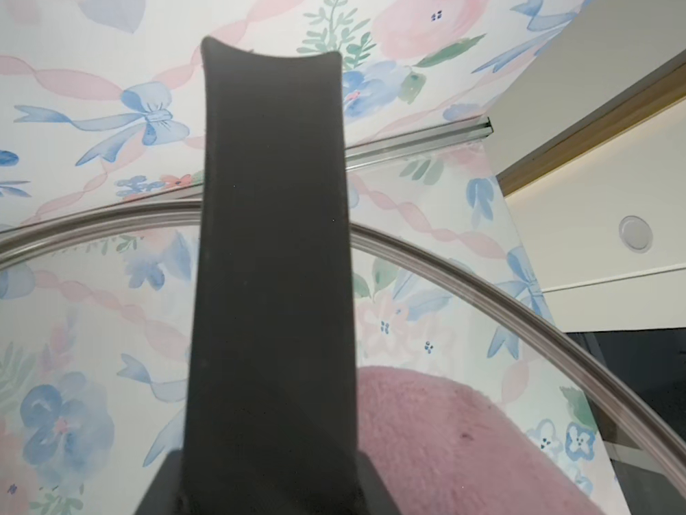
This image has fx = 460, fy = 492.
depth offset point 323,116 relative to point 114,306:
-602 mm
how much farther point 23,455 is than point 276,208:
552 mm
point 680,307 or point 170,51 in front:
Point 170,51
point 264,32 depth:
424 mm
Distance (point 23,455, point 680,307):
2107 mm
